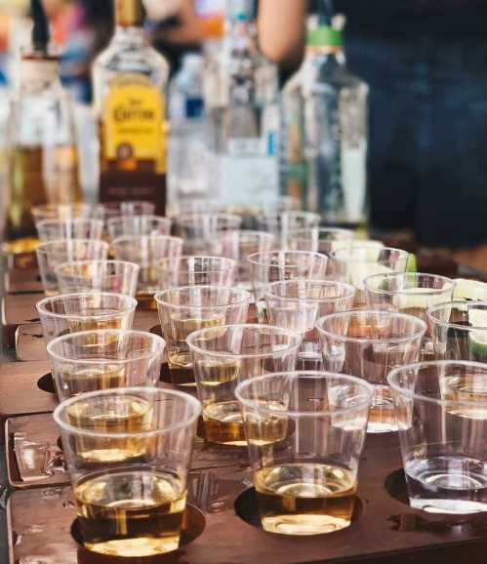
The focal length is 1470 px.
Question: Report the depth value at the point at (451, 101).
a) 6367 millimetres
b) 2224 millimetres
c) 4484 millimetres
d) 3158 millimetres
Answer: b) 2224 millimetres

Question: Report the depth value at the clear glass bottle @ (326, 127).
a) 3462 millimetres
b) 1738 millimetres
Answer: b) 1738 millimetres

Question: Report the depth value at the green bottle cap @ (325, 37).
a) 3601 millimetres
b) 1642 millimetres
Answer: b) 1642 millimetres

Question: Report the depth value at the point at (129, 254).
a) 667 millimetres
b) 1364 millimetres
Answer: b) 1364 millimetres

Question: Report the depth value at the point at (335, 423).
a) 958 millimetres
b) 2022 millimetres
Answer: a) 958 millimetres

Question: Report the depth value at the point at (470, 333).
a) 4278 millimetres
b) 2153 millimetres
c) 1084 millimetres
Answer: c) 1084 millimetres

